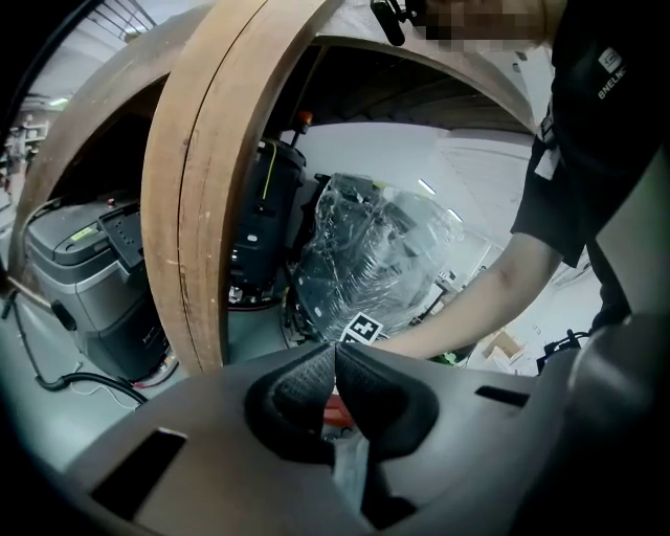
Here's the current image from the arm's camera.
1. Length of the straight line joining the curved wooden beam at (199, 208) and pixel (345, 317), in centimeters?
About 65.7 centimetres
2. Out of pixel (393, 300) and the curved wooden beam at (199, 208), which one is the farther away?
Pixel (393, 300)
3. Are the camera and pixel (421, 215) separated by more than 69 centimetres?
No
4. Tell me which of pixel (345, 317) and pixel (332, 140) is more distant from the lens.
Pixel (332, 140)
